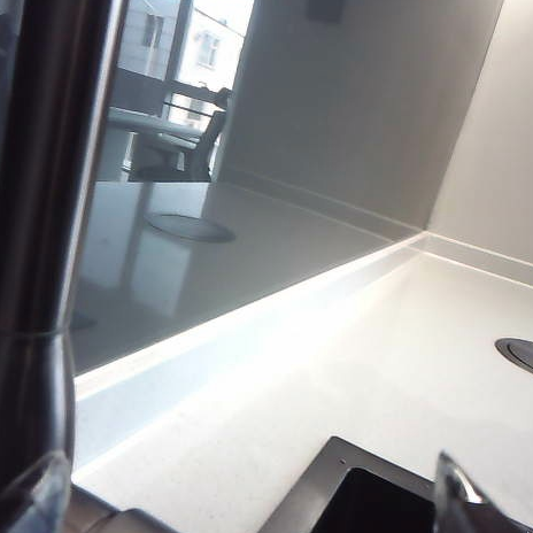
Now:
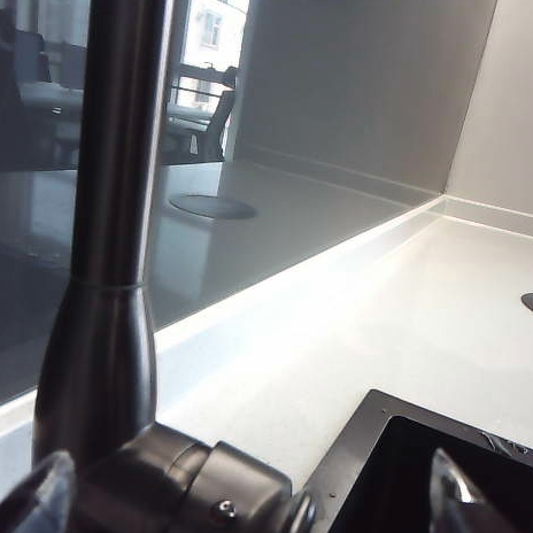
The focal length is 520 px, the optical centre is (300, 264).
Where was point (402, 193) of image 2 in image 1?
[384, 226]
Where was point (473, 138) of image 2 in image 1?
[458, 177]
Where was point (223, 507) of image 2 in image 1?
out of view
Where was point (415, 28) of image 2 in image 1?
[405, 66]
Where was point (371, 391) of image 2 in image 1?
[332, 438]
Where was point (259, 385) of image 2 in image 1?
[213, 425]
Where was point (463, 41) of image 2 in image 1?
[453, 83]
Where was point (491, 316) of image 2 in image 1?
[463, 361]
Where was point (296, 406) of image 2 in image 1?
[251, 450]
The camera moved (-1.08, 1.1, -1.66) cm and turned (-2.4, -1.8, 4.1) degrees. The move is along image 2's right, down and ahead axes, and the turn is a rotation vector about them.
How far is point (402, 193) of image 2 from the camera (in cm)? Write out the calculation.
Match in image 1: (384, 226)
Lens distortion: small
Corrected for the turn = (384, 226) rotated by (2.4, 1.8, -4.1) degrees = (397, 197)
Shift in x = 397 - 402 = -5 px, too small to triangulate
Estimated depth ≈ 90.5 cm
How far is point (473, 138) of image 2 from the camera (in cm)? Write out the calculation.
Match in image 1: (458, 177)
Lens distortion: small
Corrected for the turn = (458, 177) rotated by (2.4, 1.8, -4.1) degrees = (470, 142)
Shift in y = 142 - 138 = 4 px, too small to triangulate
Estimated depth ≈ 123.6 cm
